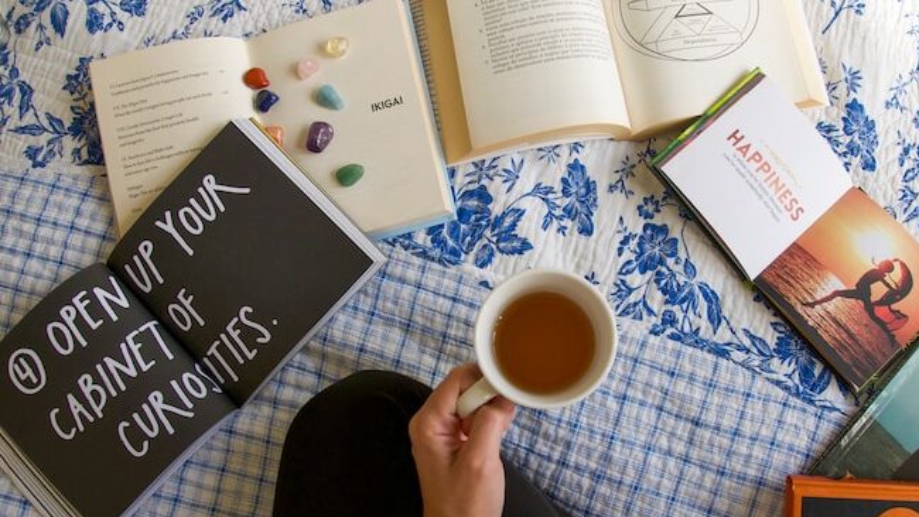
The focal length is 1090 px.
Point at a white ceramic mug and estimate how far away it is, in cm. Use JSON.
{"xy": [488, 351], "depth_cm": 69.4}
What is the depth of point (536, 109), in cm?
83.0
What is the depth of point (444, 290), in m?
0.837
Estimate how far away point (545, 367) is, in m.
0.710
